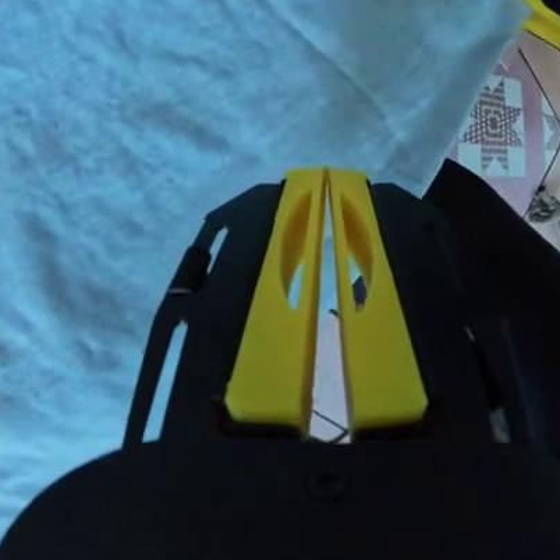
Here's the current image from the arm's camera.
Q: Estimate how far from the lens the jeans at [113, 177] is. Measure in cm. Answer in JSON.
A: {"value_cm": 20.1}
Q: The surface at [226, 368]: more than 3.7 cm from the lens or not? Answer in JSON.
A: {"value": true}
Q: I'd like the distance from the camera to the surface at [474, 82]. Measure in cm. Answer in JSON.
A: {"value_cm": 23.9}
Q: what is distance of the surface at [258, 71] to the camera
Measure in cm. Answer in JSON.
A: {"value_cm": 21.2}
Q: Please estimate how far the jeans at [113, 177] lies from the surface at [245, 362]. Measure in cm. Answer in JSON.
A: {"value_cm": 16.7}
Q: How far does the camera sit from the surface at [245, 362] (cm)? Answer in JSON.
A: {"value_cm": 7.6}
